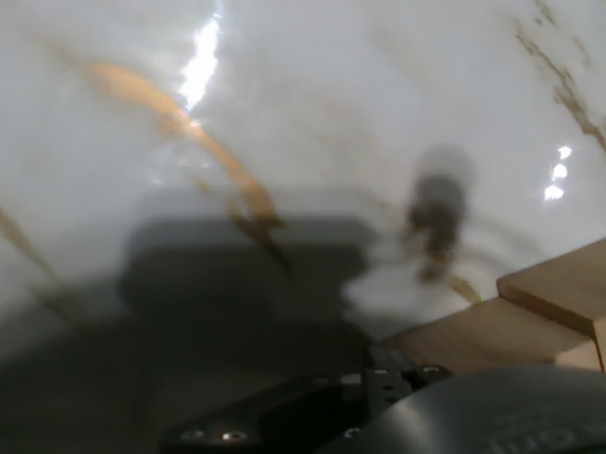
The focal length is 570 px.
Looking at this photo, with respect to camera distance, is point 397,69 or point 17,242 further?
point 397,69

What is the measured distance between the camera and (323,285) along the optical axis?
236 millimetres

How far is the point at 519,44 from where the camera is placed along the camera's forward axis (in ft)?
0.787

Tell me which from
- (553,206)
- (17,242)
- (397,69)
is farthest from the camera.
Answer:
(553,206)

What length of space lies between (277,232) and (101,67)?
90 millimetres

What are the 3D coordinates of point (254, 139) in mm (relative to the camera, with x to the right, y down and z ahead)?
(-19, -34, 222)

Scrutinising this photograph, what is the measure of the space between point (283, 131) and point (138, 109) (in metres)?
0.055

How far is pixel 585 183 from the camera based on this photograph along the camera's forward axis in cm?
25.5

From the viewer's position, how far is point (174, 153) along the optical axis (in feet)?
0.709

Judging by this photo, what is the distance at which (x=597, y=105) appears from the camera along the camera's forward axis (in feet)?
0.823

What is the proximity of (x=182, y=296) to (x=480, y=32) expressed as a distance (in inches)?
6.33

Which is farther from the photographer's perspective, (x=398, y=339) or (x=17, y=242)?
(x=398, y=339)

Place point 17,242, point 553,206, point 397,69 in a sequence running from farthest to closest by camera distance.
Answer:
point 553,206 > point 397,69 > point 17,242

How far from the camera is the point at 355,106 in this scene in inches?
9.00

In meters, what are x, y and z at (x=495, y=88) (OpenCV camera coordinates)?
(0.080, -0.057, 0.240)

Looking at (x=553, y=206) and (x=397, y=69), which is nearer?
(x=397, y=69)

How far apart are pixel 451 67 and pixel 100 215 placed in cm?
15.1

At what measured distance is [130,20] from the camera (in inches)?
8.14

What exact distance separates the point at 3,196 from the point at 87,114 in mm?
43

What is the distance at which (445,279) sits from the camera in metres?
0.247

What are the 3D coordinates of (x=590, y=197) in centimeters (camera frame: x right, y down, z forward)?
(12.6, -1.3, 25.6)

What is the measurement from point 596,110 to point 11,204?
0.241 m

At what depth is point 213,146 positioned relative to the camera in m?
0.219
